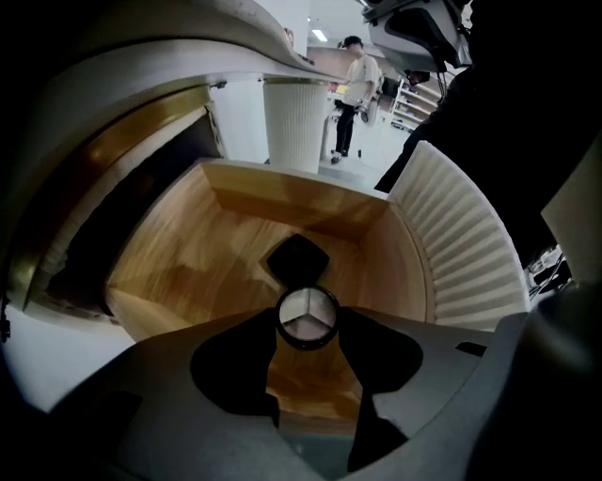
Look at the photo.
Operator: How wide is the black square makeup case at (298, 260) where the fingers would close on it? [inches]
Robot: 2.9 inches.
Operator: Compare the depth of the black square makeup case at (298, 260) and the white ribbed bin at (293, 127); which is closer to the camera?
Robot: The black square makeup case.
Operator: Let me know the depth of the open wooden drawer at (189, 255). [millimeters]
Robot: 192 millimeters.
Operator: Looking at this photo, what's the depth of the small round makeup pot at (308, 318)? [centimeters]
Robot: 9.7 centimeters.
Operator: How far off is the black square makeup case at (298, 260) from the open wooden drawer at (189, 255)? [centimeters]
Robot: 17.8 centimeters.
